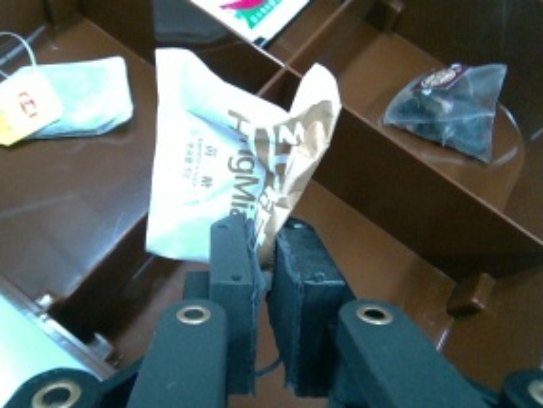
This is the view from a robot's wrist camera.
Operator: Someone facing the camera is told to glance toward the dark pyramid tea bag seen at (450,99). With 12 o'clock straight ahead, should they glance nearer 3 o'clock or 9 o'clock?
(a) 3 o'clock
(b) 9 o'clock
Robot: b
Operator: If you push the brown divided tray seen at (428,204) toward the centre of the photo, on which side of it are you, right or left?
(a) left
(b) right
Robot: b
